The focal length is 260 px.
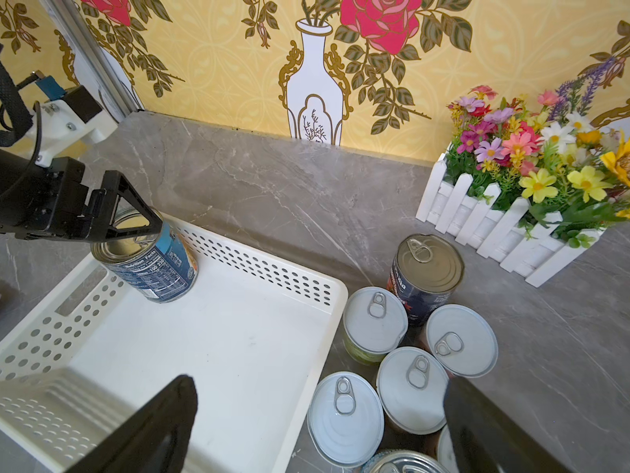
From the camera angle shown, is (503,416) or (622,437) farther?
(622,437)

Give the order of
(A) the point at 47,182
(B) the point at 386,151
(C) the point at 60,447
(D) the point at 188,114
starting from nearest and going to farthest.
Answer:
(A) the point at 47,182
(C) the point at 60,447
(B) the point at 386,151
(D) the point at 188,114

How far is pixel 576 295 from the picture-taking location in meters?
0.384

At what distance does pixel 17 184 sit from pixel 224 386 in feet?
0.905

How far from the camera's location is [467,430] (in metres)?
0.080

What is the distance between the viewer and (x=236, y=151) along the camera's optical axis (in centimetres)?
59.0

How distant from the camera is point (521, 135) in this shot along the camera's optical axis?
0.971 ft

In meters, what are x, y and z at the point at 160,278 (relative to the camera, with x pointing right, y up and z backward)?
(-0.207, -0.053, -0.356)

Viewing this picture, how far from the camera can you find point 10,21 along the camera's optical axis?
19.70 inches

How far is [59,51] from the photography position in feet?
1.894

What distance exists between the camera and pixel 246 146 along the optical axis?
59.9cm

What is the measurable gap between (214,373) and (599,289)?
1.827 ft

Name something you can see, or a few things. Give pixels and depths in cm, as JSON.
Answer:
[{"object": "dark can", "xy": [428, 265], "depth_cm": 29.5}, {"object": "white perforated basket", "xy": [256, 261], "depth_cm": 36.0}]

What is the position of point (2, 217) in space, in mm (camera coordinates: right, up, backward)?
(-258, 15, -219)

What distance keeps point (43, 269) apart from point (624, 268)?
3.032 feet

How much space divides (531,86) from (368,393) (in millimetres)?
500

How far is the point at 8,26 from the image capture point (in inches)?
19.66

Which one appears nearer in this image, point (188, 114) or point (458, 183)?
point (458, 183)
